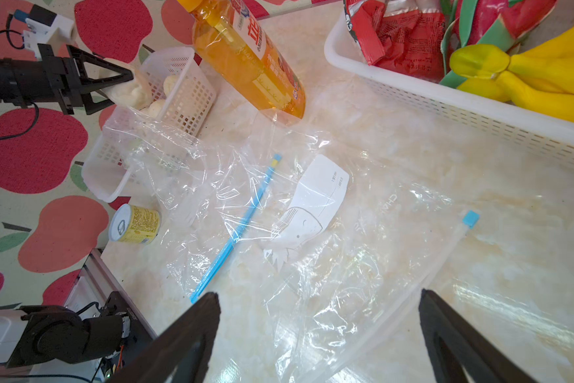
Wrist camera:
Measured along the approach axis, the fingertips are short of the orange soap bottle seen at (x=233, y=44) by 26 centimeters.
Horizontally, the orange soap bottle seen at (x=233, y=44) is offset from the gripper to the left.
